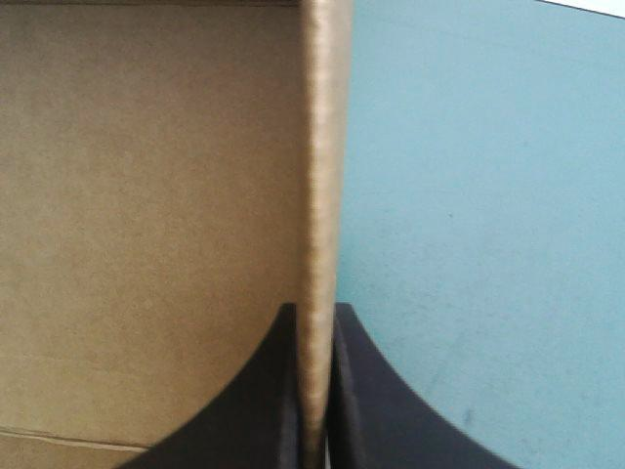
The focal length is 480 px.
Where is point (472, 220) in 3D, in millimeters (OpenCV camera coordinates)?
(126, 7, 380)

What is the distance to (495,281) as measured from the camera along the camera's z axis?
36.7 centimetres

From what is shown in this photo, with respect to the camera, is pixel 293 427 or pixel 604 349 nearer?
pixel 293 427

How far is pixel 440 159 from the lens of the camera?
0.395 m

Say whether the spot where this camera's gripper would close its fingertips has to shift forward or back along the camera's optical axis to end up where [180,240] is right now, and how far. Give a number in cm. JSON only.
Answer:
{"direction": "forward", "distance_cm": 4.3}

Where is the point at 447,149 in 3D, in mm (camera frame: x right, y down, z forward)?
(112, -51, 397)

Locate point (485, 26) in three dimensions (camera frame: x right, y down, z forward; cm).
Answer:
(15.3, -16.2, 42.6)

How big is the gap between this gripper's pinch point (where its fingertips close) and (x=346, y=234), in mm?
262

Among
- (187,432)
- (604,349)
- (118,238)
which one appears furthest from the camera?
(604,349)

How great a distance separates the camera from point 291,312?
11.3 centimetres

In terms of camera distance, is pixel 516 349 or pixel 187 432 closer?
pixel 187 432

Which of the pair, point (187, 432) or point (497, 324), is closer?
point (187, 432)

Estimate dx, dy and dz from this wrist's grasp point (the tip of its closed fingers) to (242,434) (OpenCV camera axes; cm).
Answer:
(-1.1, -0.2, -5.6)

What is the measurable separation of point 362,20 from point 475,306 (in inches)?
10.38

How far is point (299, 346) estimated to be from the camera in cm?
9.5

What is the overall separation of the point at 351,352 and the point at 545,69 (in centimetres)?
39.9

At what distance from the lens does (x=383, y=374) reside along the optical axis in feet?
0.284

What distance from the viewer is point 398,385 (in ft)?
0.273

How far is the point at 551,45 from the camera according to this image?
0.418m

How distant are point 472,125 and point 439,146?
0.033 metres

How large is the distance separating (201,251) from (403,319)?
0.234m

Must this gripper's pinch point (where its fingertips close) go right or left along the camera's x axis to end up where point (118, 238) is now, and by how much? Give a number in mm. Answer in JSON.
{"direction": "left", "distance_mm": 68}

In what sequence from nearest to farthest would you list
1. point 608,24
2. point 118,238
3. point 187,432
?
1. point 187,432
2. point 118,238
3. point 608,24

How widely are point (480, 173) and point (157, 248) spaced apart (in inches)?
11.66

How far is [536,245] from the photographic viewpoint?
0.372 meters

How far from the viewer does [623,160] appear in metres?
0.387

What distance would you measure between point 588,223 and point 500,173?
2.93 inches
